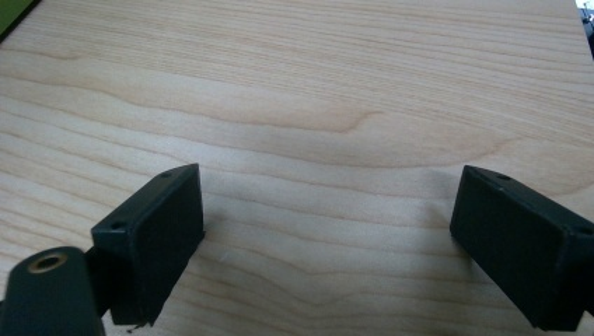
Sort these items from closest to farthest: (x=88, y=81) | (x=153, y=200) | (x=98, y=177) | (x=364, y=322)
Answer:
(x=153, y=200) < (x=364, y=322) < (x=98, y=177) < (x=88, y=81)

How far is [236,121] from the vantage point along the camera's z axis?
0.121 m

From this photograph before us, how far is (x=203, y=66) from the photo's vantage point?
135mm

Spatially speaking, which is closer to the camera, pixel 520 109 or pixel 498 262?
pixel 498 262

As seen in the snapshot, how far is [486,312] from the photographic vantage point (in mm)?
88

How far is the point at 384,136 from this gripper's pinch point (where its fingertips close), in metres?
0.031

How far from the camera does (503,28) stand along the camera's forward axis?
0.476ft

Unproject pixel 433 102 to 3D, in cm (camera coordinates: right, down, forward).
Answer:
(5.6, -2.7, 12.5)

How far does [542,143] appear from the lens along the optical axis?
0.377ft

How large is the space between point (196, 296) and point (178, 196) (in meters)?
0.035

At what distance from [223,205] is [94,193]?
4.6 cm

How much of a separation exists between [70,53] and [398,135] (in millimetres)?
150

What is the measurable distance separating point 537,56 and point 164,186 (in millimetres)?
163

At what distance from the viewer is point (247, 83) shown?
13.0 centimetres

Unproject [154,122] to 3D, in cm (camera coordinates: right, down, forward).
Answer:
(-5.6, -1.8, 12.1)

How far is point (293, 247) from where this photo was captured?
3.84 inches

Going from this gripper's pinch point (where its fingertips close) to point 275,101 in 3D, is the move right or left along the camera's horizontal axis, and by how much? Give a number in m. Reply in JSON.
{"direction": "left", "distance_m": 0.018}

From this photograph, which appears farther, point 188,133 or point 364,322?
point 188,133

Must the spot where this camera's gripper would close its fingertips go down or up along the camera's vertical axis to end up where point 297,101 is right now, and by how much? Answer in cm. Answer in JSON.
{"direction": "up", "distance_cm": 3.4}

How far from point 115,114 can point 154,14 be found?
62mm

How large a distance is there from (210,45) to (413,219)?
0.115 metres

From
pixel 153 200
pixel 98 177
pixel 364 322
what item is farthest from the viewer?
pixel 98 177

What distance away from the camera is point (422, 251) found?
0.317 feet

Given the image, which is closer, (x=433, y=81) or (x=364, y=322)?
(x=364, y=322)

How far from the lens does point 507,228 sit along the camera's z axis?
0.070 m

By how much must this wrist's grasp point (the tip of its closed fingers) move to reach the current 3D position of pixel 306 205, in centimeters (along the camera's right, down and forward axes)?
(-0.6, 0.6, -0.8)

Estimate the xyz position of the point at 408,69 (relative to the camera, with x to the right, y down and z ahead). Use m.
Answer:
(0.049, -0.043, 0.133)
